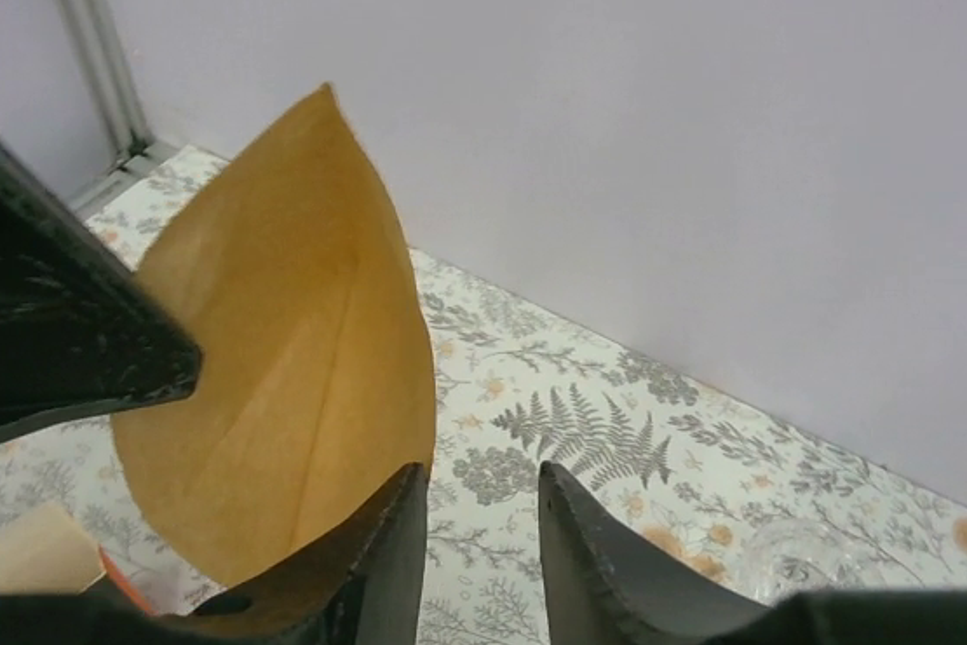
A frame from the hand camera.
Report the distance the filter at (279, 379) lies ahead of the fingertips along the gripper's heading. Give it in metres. 0.019 metres
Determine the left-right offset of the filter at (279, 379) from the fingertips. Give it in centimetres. left by 4.4 centimetres
